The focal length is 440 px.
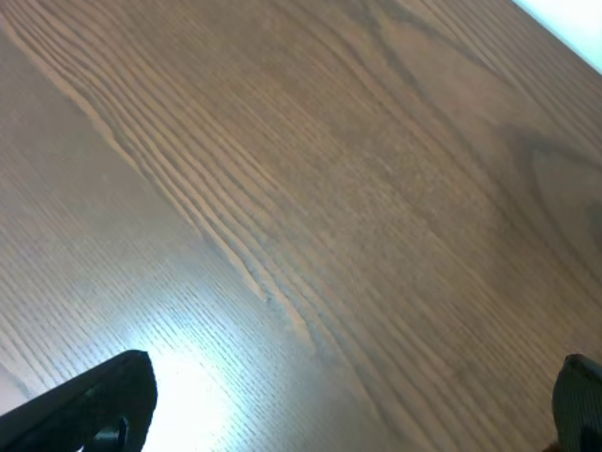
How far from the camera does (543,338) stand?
338 mm

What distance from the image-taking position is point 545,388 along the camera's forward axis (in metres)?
0.332

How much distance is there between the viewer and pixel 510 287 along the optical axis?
347mm

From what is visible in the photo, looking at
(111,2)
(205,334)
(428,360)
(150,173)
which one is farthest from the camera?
(111,2)

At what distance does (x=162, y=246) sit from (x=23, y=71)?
21.9cm

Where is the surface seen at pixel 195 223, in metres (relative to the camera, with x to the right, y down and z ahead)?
(-0.090, -0.002, 0.392)

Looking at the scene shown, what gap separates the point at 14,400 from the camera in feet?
1.280

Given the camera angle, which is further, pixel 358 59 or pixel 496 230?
pixel 358 59

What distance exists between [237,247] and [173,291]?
0.066 meters

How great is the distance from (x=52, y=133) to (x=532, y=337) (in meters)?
0.459

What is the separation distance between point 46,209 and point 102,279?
8.3 cm

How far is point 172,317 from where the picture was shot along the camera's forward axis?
38.2cm

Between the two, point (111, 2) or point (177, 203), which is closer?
point (177, 203)

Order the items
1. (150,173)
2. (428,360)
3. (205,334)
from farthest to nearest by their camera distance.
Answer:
(150,173), (205,334), (428,360)

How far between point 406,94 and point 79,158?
30.1 cm

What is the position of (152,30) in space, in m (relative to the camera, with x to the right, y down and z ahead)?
(-0.139, -0.185, 0.426)

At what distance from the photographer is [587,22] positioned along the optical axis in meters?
0.351

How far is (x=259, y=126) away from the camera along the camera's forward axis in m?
0.397

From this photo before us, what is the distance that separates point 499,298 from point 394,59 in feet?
0.759

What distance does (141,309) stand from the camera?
0.387 m

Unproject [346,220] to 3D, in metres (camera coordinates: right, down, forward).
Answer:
(0.040, -0.005, 0.374)

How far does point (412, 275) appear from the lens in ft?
1.181

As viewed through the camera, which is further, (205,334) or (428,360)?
(205,334)
